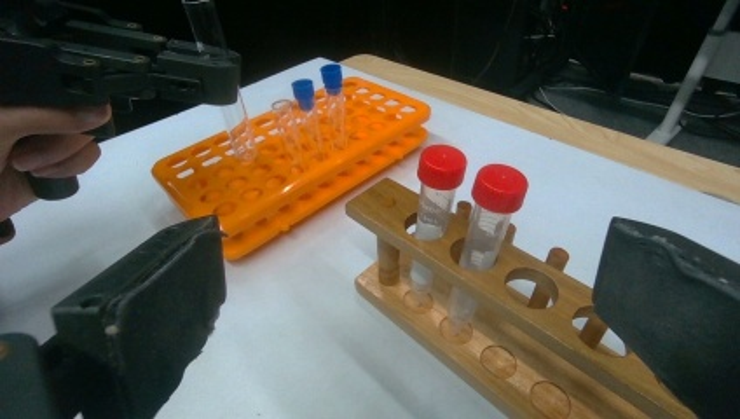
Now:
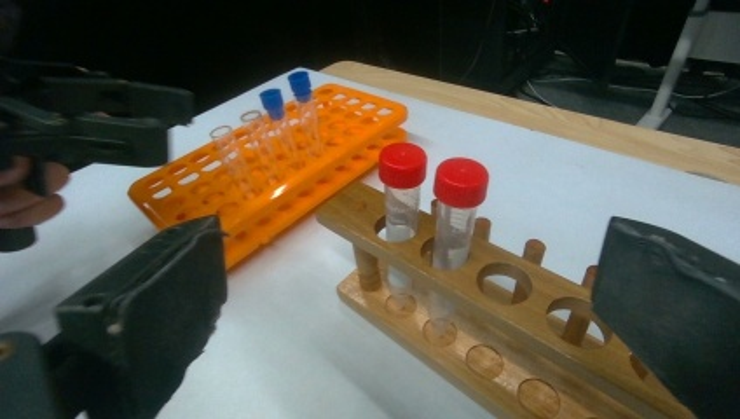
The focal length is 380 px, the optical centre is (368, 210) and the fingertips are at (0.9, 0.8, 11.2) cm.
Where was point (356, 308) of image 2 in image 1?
[374, 301]
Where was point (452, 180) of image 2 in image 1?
[493, 186]
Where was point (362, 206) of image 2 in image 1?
[391, 203]
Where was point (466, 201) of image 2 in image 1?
[505, 207]
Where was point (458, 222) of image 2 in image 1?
[488, 226]
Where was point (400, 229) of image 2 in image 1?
[430, 228]
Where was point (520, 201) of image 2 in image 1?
[538, 208]
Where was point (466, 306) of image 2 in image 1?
[493, 307]
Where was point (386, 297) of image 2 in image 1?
[404, 292]
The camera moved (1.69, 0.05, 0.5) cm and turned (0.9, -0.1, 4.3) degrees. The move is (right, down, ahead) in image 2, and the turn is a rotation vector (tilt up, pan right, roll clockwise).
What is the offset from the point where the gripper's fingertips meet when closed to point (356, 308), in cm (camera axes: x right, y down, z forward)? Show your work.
In image 1: (374, 301)
Lens distortion: small
Without the rotation = (374, 301) rotated by (-0.9, 0.1, -4.3) degrees = (382, 307)
Parallax in x = 382 − 356 = 26 px
Pixels from centre = 382 − 368 = 14 px
Depth = (focal length × move right − pixels from centre × move ahead) ÷ parallax = (380 × 1.69 − 14 × 0.5) ÷ 26 = (642.2 − 7) ÷ 26 = 635.2 ÷ 26 = 24.4 cm
Right of the camera = (x − centre x) × depth ÷ focal length = (356 − 368) × 24.4 ÷ 380 = -0.8 cm
Down from the camera = (y − centre y) × depth ÷ focal length = (308 − 210) × 24.4 ÷ 380 = 6.3 cm
Offset = (right, down, depth) − fingertips = (-0.8, 6.3, 24.4) − (0.9, 0.8, 11.2) = (-1.7, 5.5, 13.2) cm
Between the fingers? no
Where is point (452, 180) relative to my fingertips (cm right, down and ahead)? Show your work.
In image 1: (493, 186)
Lens distortion: small
Without the rotation = (493, 186) rotated by (-0.9, 0.1, -4.3) degrees = (492, 183)
Parallax in x = 492 − 452 = 40 px
Pixels from centre = 492 − 368 = 124 px
Depth = (focal length × move right − pixels from centre × move ahead) ÷ parallax = (380 × 1.69 − 124 × 0.5) ÷ 40 = (642.2 − 62) ÷ 40 = 580.2 ÷ 40 = 14.5 cm
Right of the camera = (x − centre x) × depth ÷ focal length = (452 − 368) × 14.5 ÷ 380 = 3.2 cm
Down from the camera = (y − centre y) × depth ÷ focal length = (180 − 210) × 14.5 ÷ 380 = -1.1 cm
Offset = (right, down, depth) − fingertips = (3.2, -1.1, 14.5) − (0.9, 0.8, 11.2) = (2.3, -1.9, 3.3) cm
Between the fingers? no
